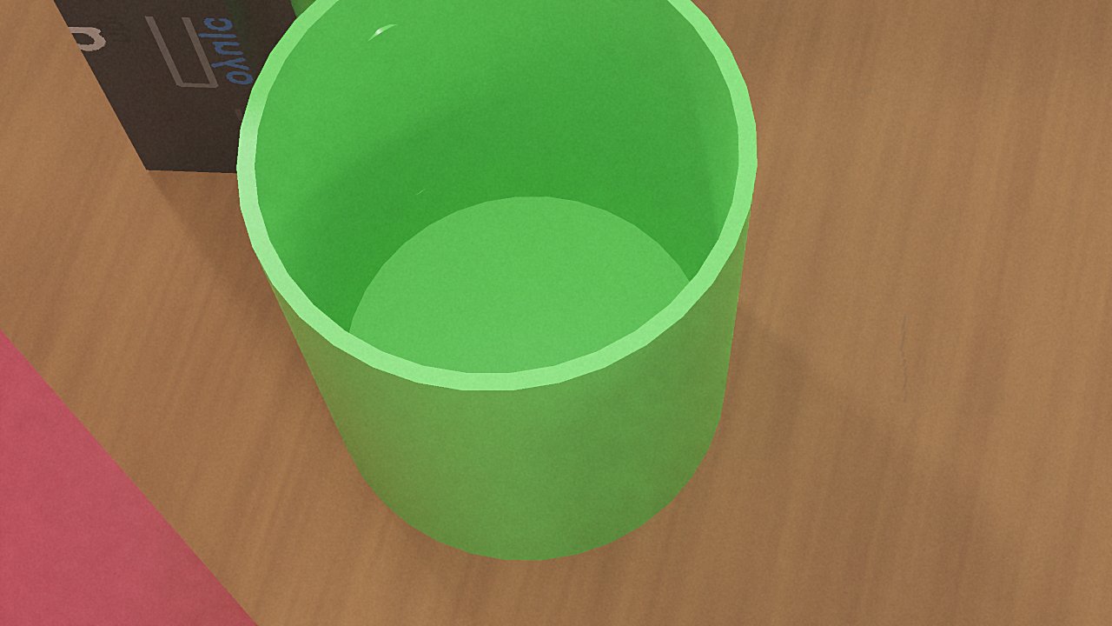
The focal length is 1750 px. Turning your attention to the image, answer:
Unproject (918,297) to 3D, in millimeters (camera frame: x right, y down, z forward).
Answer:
(81, -3, 393)

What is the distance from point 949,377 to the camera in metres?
0.385

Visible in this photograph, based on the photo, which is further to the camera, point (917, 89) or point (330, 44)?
point (917, 89)

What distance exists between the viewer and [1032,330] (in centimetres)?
38.9

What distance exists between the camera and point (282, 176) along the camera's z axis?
1.041ft

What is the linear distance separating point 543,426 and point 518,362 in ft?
0.300

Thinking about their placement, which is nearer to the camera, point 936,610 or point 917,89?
point 936,610

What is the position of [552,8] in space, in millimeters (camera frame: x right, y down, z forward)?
(-1, -57, 328)

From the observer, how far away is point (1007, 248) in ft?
1.301

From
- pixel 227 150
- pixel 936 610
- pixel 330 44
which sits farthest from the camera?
pixel 227 150

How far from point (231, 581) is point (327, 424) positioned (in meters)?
0.040

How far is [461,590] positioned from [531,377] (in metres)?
0.106

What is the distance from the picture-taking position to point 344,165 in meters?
0.349

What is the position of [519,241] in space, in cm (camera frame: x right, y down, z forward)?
(-0.8, -1.6, 39.8)

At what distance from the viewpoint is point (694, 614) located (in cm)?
36.7

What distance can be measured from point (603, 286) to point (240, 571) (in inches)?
3.97

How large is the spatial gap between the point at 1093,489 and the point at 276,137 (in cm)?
18.9

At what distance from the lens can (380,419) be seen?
1.011 ft

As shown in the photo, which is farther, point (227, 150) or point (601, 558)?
point (227, 150)

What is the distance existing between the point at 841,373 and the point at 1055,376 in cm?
4.7

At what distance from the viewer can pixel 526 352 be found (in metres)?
0.387

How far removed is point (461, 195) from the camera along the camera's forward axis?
395mm

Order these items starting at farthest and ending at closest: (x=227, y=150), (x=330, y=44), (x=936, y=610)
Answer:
1. (x=227, y=150)
2. (x=936, y=610)
3. (x=330, y=44)
